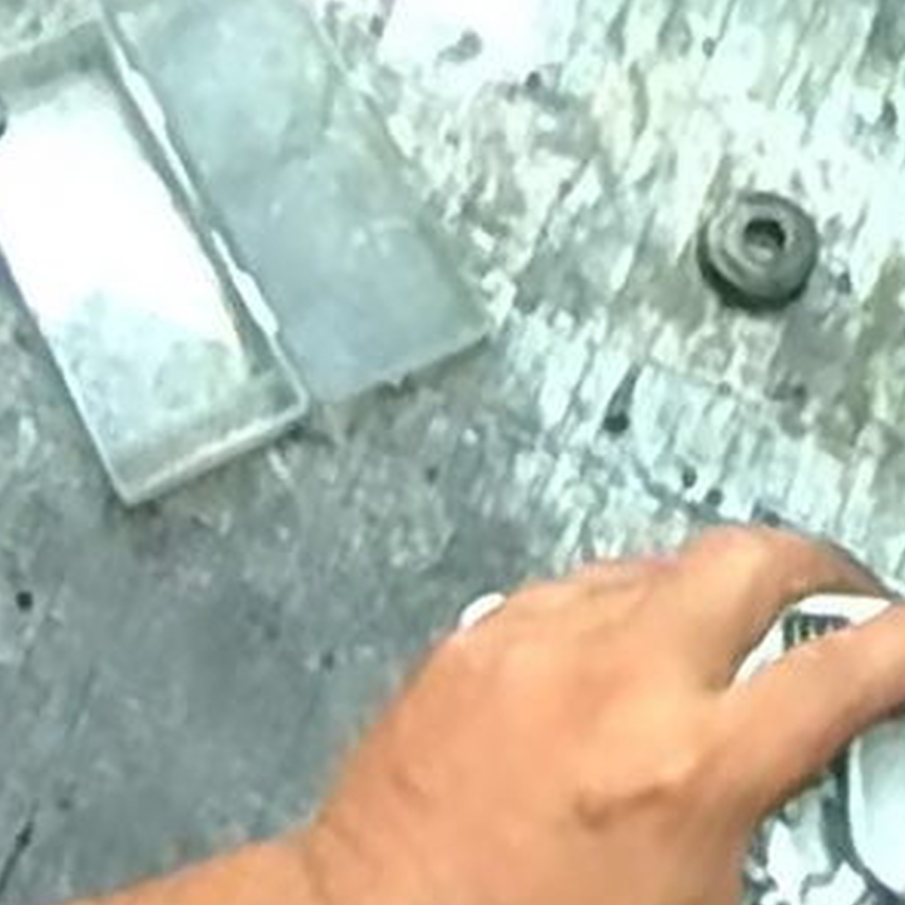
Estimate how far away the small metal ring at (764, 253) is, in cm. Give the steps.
Endpoints: (695, 251), (820, 251)
Actual span: about 4.2 cm
Span in pixels = 820 - 695 = 125 px
Focal length: about 2090 px
Distance = focal length * actual span / span in pixels = 2090 * 4.2 / 125 = 70.2 cm
